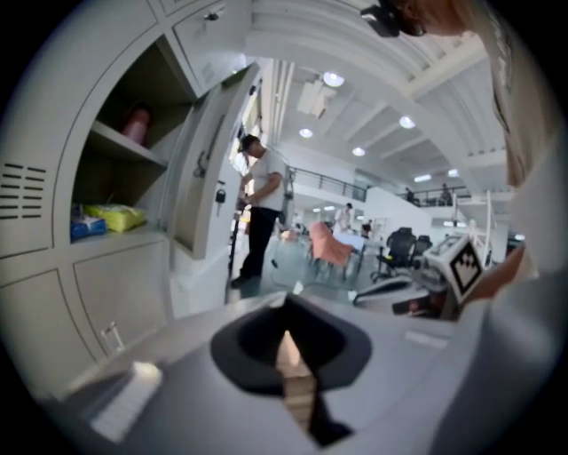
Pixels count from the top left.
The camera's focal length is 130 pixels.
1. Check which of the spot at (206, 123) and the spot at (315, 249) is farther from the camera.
The spot at (315, 249)
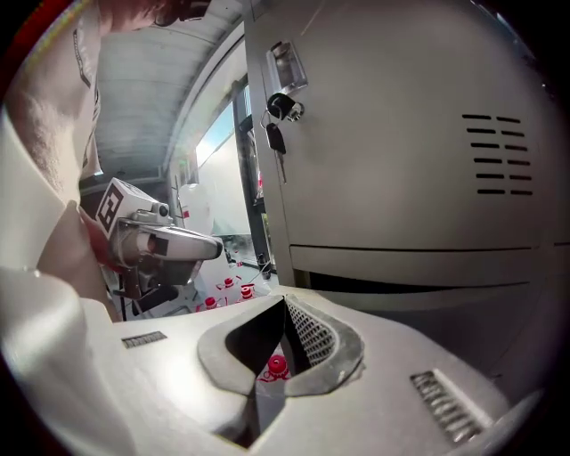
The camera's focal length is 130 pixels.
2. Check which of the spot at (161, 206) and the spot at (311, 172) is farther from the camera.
The spot at (161, 206)
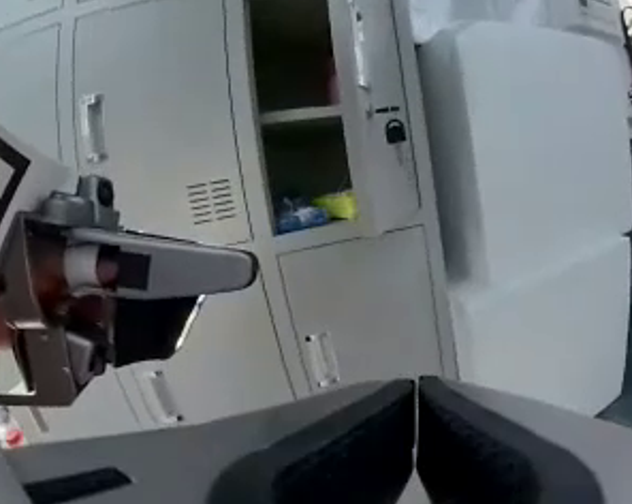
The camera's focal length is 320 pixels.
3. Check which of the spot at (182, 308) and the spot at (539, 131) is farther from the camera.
The spot at (539, 131)
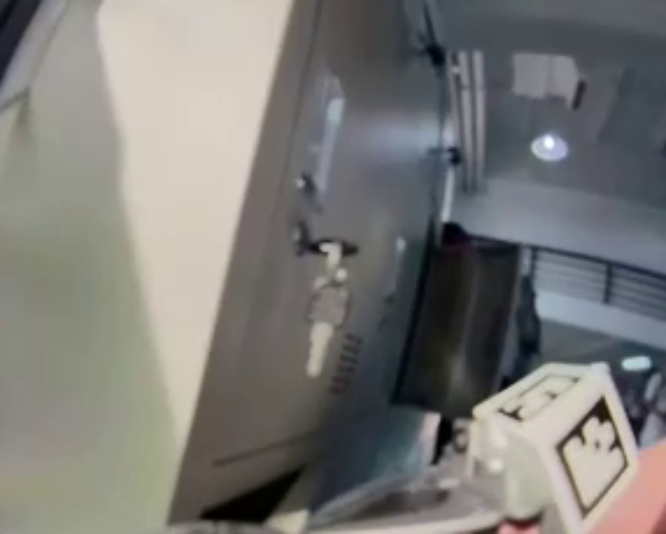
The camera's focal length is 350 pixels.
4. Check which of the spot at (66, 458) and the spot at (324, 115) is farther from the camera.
The spot at (324, 115)
